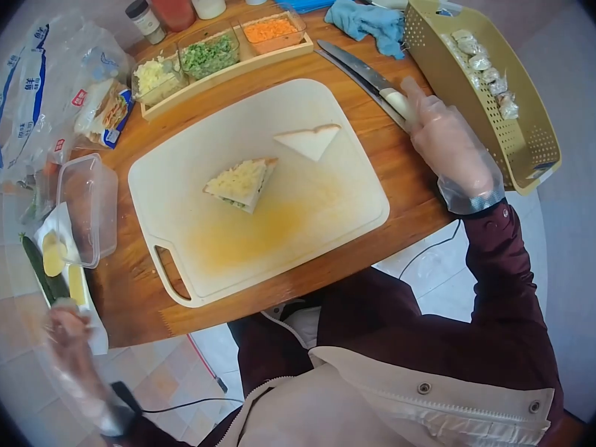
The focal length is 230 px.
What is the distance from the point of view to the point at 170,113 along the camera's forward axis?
28.6 centimetres

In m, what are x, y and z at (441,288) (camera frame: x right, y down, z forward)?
(0.767, 0.355, 1.025)

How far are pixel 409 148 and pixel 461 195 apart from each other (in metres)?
0.111

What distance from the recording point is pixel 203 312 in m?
0.291

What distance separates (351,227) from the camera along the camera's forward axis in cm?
28.7

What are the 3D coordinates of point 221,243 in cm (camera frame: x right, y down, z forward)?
(-9.9, 2.6, 28.7)

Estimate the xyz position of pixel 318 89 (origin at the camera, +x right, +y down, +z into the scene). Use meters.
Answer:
(0.029, -0.189, 0.283)

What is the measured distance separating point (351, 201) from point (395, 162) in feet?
0.291

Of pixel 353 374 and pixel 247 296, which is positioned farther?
pixel 247 296

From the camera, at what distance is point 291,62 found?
0.292 m

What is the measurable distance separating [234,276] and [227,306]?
0.153 ft

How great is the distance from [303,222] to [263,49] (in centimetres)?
25.7

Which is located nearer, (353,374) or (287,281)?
(353,374)

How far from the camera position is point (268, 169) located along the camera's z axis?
27.0 centimetres

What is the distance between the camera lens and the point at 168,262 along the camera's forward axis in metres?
0.289

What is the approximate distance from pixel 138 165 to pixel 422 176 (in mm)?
428

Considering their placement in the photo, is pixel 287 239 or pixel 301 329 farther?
pixel 301 329

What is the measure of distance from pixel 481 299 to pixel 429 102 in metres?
0.286

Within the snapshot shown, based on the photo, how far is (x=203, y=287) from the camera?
289 millimetres

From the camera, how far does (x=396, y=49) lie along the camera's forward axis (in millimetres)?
278

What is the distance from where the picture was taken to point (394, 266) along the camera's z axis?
2.749 ft
